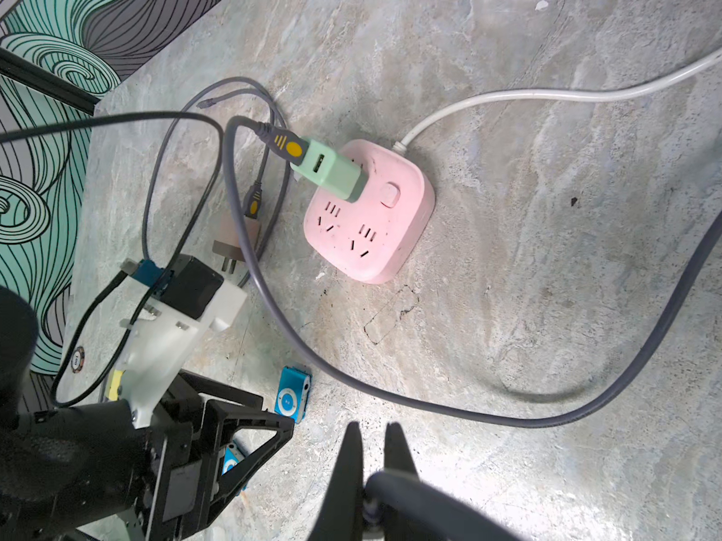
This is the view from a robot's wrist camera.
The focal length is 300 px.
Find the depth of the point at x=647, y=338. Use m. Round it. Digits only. 0.17
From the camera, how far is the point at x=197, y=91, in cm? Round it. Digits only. 46
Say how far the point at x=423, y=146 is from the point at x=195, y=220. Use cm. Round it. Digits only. 31
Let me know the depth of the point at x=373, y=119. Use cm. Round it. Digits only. 29
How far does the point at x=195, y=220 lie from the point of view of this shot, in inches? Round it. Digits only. 16
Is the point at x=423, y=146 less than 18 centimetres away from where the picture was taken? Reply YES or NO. NO.
